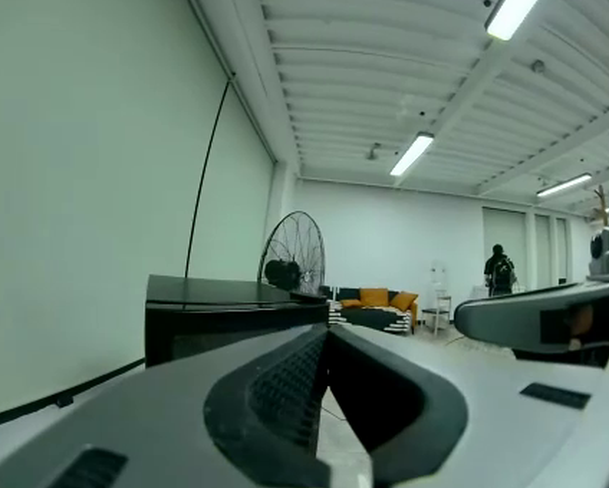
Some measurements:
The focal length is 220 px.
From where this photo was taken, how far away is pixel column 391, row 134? 263.5 cm
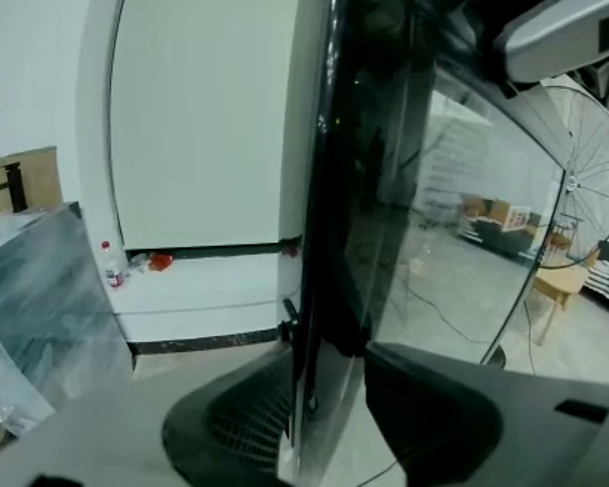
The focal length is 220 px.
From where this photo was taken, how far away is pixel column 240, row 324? 108.7 cm
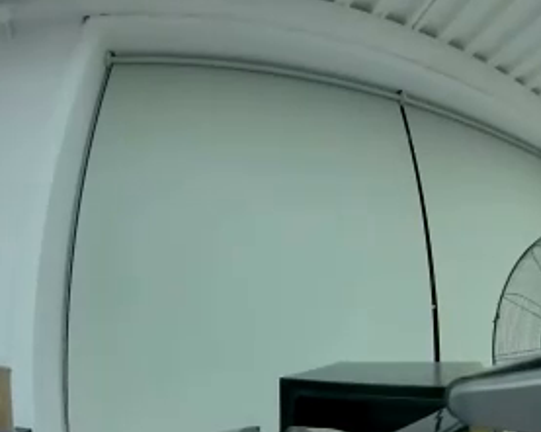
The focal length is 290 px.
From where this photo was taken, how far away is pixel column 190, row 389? 101.5 cm
